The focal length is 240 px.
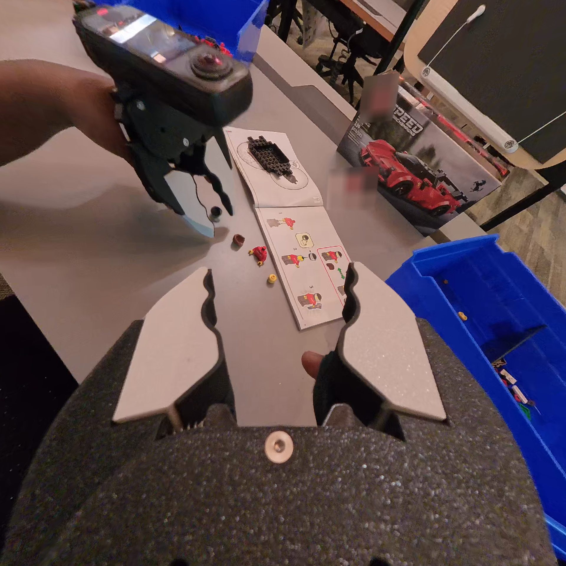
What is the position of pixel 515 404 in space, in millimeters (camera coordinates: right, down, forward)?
(210, 109, 214)

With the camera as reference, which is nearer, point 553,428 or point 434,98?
point 553,428

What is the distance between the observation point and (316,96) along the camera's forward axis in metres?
0.588

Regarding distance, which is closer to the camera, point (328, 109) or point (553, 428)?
point (553, 428)

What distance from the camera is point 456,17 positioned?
0.384 metres

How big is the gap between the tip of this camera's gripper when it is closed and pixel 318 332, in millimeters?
177

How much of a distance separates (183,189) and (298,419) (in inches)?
10.20

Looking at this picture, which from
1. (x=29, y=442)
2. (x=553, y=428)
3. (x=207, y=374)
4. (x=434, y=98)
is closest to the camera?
(x=207, y=374)

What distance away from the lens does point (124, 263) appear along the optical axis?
0.255 metres

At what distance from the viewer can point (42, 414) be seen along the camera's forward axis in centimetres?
18.4

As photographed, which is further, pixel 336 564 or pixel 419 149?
pixel 419 149

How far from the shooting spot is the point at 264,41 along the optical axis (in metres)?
0.624

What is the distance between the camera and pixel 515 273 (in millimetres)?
353

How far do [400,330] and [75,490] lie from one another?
92 mm

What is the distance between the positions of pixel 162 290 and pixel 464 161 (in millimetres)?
471

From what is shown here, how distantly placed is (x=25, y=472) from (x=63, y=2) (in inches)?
27.33

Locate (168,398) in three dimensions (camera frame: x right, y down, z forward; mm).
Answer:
(-30, 30, 63)

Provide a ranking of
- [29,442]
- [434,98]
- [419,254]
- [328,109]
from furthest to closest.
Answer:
[434,98] > [328,109] > [419,254] > [29,442]

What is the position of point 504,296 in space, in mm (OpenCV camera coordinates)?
(344, 21, 369)

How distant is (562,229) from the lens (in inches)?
108.15

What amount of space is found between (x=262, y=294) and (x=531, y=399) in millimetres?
438

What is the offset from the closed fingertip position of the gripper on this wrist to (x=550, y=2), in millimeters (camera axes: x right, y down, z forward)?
(375, -382, 187)

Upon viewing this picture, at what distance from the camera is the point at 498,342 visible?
0.348 m

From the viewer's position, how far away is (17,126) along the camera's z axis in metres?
0.193

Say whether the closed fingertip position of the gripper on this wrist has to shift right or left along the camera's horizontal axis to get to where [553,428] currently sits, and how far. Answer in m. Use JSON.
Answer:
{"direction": "right", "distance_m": 0.384}

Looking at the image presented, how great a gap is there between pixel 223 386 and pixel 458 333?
265 mm

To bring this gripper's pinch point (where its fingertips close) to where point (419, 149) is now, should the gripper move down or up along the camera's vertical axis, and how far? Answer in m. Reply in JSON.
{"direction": "up", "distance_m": 0.217}
